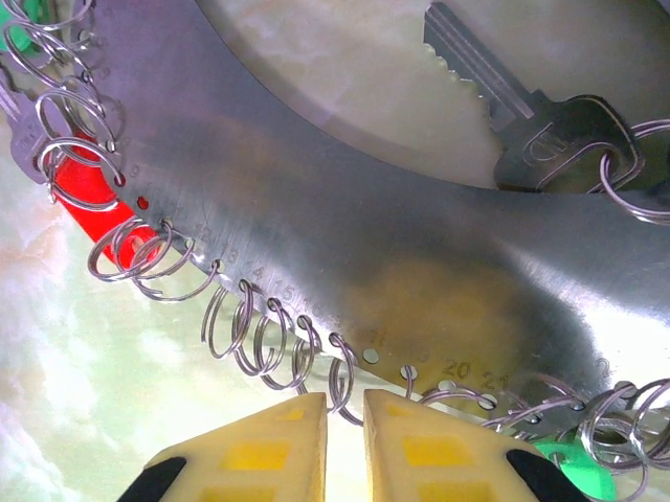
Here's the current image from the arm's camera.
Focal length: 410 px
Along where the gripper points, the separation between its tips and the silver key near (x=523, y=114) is 2 cm.
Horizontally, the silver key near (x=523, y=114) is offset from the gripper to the right.
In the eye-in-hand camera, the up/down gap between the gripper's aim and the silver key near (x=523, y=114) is 6 cm up.
